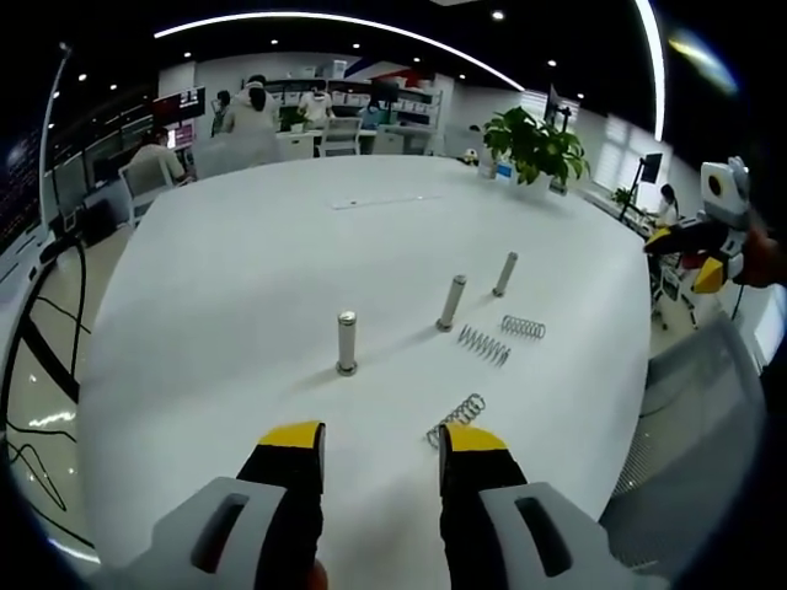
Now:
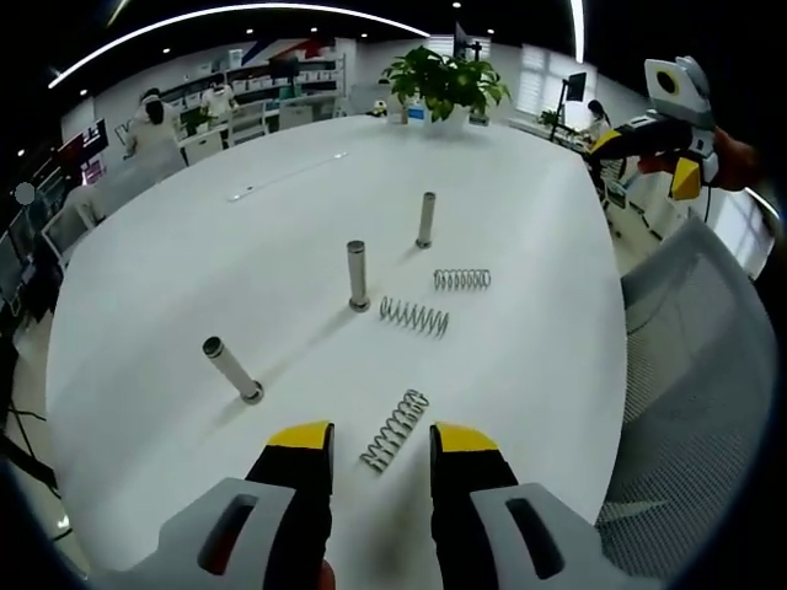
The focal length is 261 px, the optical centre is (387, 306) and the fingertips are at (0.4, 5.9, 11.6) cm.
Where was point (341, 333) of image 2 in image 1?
[425, 344]
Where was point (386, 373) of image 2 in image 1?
[456, 380]
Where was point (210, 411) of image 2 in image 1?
[302, 374]
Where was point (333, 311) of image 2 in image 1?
[421, 326]
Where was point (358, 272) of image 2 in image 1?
[455, 299]
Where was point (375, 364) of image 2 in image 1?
[449, 372]
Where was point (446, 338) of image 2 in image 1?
[504, 369]
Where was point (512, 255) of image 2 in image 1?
[568, 318]
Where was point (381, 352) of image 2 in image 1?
[455, 364]
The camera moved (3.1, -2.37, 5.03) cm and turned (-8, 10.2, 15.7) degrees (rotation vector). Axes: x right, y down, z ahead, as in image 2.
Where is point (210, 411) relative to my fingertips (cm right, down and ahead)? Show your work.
Same point in image 1: (302, 374)
Lens distortion: too large to triangulate
Depth by eye ≈ 13.8 cm
Right of the camera ≈ -12.1 cm
Down from the camera ≈ 7.2 cm
Offset = (right, down, depth) − fingertips = (-12.1, 7.2, 13.8) − (0.4, 5.9, 11.6) = (-12.5, 1.3, 2.2) cm
Would the fingertips close on that exact spot? no
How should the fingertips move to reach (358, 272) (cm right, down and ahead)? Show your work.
Same point in image 1: (455, 299)
Lens distortion: small
Without the rotation = (455, 299) rotated by (8, -10.2, -15.7) degrees = (399, 251)
Parallax in x = 399 − 358 = 41 px
Pixels from centre = 399 − 387 = 12 px
Depth = (focal length × move right − pixels from centre × move ahead) ÷ parallax = (261 × 3.1 − 12 × 5.03) ÷ 41 = (809.1 − 60.36) ÷ 41 = 748.74 ÷ 41 = 18.3 cm
Right of the camera = (x − centre x) × depth ÷ focal length = (358 − 387) × 18.3 ÷ 261 = -2.0 cm
Down from the camera = (y − centre y) × depth ÷ focal length = (272 − 306) × 18.3 ÷ 261 = -2.4 cm
Offset = (right, down, depth) − fingertips = (-2.0, -2.4, 18.3) − (0.4, 5.9, 11.6) = (-2.4, -8.3, 6.7) cm
Would the fingertips close on that exact spot? no
